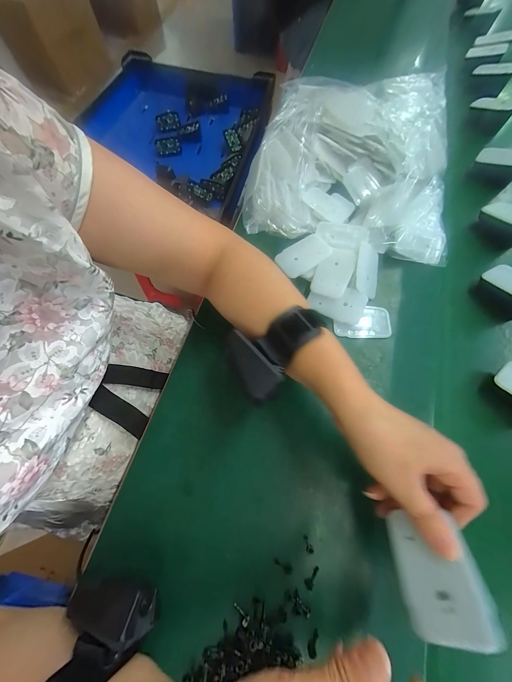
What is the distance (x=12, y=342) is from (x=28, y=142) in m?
0.120

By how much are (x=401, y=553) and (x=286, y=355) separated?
0.538 feet

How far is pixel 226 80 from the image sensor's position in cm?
69.3

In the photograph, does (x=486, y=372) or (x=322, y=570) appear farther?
(x=486, y=372)

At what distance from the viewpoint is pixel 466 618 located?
0.151 meters

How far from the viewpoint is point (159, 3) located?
1385mm

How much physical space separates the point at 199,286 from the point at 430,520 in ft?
0.842

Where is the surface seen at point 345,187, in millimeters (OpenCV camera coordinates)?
(136, -234, 378)

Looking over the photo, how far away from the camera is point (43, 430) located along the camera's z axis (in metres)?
0.187

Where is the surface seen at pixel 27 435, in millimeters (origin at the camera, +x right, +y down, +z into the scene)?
(-166, 68, 180)

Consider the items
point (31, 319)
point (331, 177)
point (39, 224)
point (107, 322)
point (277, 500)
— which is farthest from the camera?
point (331, 177)

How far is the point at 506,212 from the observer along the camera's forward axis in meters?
0.336

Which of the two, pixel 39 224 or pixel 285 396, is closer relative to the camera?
pixel 39 224

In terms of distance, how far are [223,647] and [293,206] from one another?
17.87 inches

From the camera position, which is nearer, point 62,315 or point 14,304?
point 14,304

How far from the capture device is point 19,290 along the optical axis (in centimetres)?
16.0

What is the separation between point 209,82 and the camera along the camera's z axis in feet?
2.327

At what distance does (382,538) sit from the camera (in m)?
0.226

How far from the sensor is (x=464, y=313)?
324 millimetres

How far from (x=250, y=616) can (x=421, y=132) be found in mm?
575

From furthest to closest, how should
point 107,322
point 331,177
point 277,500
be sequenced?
point 331,177 > point 277,500 > point 107,322

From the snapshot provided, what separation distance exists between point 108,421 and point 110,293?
0.160 meters

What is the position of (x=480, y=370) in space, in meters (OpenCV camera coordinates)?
(0.269, 0.035, 0.298)
